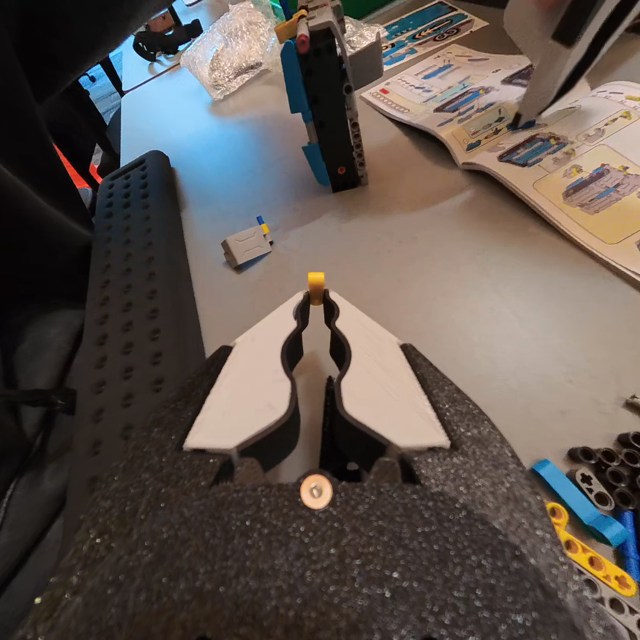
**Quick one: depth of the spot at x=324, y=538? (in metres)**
Around 0.045 m.

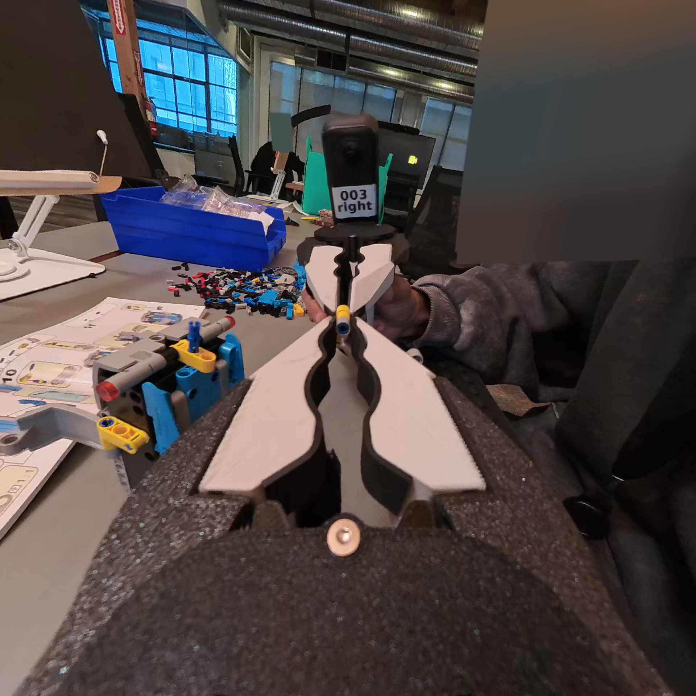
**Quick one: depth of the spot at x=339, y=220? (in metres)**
Around 0.283 m.

